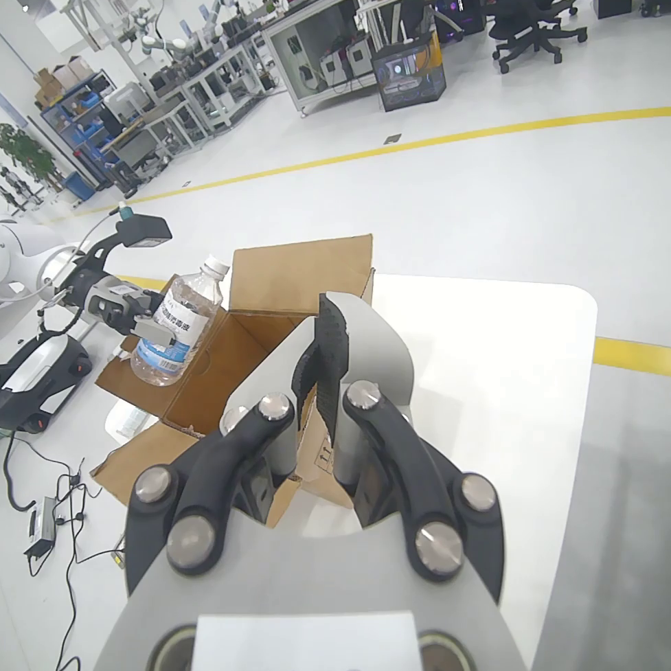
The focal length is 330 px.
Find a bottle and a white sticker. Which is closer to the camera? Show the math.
Bottle: pixel (189, 305), depth ≈ 39.6 cm
White sticker: pixel (351, 652), depth ≈ 4.4 cm
Compare the depths: 4.4 < 39.6
Closer to the camera: white sticker
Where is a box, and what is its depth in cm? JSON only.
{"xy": [278, 285], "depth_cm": 56.7}
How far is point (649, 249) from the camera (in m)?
1.149
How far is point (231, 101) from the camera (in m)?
4.429
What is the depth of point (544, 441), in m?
0.420
